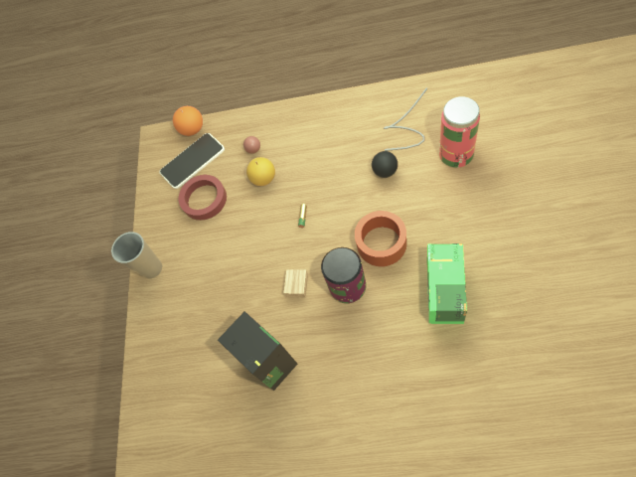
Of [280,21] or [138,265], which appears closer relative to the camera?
[138,265]

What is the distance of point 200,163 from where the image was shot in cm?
124.8

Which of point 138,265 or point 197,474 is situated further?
point 138,265

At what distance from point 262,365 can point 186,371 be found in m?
0.239

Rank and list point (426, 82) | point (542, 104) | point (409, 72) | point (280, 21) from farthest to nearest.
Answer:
point (280, 21)
point (409, 72)
point (426, 82)
point (542, 104)

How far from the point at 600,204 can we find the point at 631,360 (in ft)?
1.007

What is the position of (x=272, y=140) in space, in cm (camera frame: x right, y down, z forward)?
(-10.6, -22.9, 125.3)

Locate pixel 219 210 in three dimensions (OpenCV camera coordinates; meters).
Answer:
(-0.218, -0.063, 1.185)

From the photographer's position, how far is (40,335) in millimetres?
2064

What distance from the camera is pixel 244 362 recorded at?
2.870 ft

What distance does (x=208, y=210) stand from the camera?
1.169 meters

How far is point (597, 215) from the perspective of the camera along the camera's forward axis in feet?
3.426

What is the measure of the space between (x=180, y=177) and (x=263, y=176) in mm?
218

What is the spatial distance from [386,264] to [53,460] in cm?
148.6

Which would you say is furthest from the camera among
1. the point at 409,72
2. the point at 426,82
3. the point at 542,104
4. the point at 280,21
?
the point at 280,21

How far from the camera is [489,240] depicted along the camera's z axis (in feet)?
3.469

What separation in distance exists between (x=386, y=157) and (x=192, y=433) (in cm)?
65.9

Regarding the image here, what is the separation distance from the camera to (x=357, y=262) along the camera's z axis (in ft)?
3.160

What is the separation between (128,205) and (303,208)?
1364 millimetres

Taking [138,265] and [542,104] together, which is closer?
[138,265]

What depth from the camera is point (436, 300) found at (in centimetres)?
94.3

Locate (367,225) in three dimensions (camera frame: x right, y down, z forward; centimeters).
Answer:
(9.9, -2.7, 107.9)

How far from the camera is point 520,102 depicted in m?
1.187
